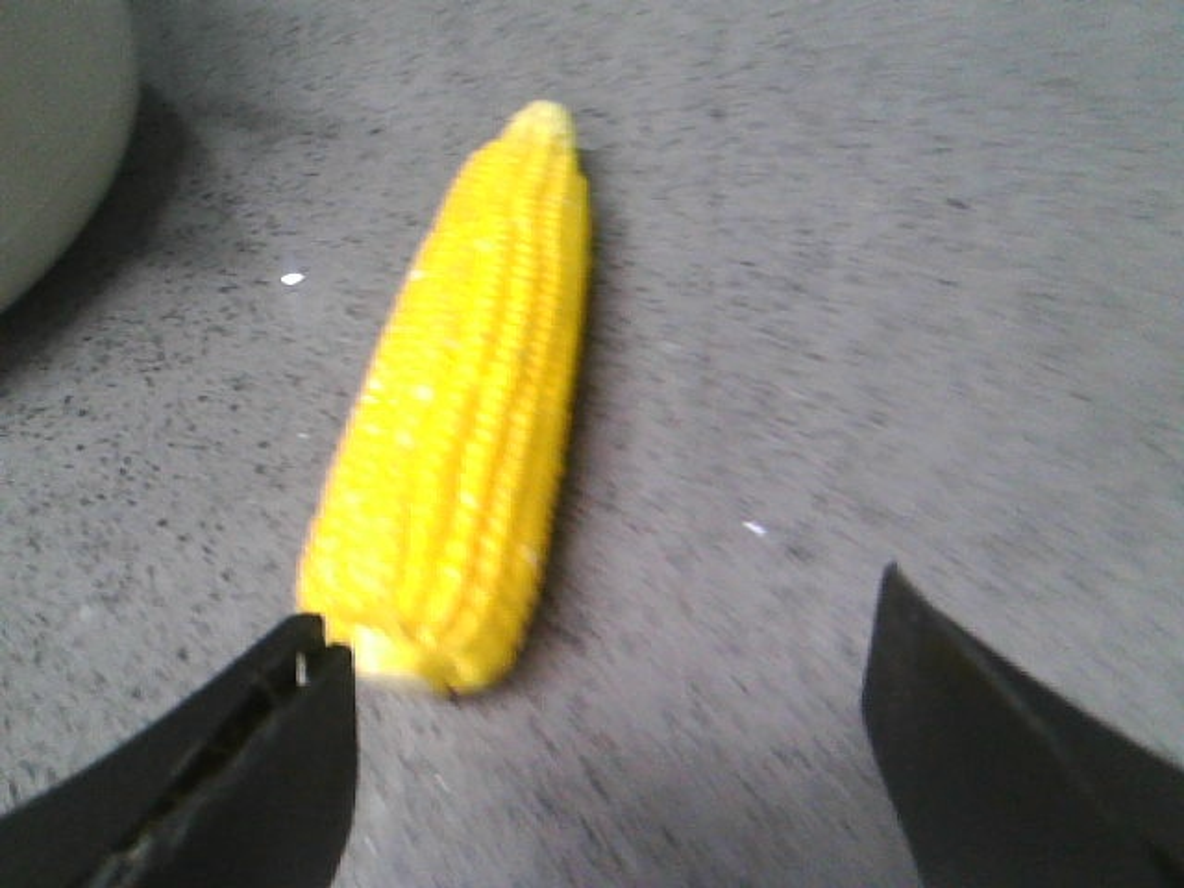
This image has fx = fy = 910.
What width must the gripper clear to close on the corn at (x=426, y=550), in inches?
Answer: about 1.9 in
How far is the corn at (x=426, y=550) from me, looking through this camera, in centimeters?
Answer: about 18.9 cm
